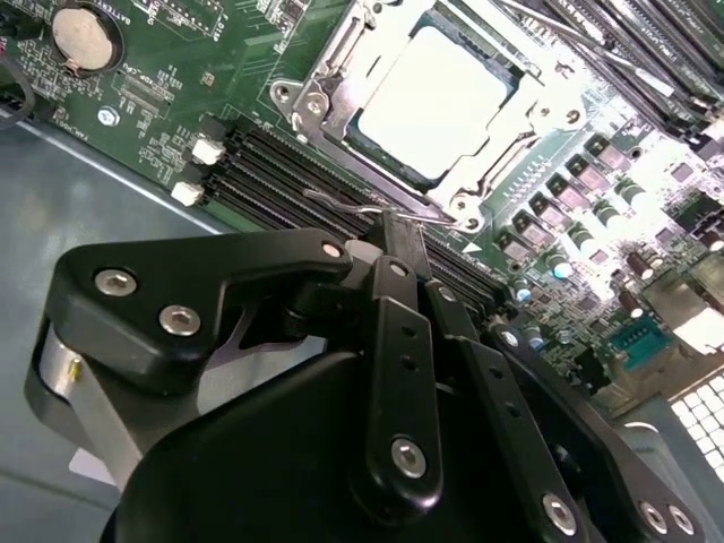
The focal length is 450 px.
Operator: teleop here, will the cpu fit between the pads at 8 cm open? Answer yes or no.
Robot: yes
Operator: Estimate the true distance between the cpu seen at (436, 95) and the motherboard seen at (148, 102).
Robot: 10.9 cm
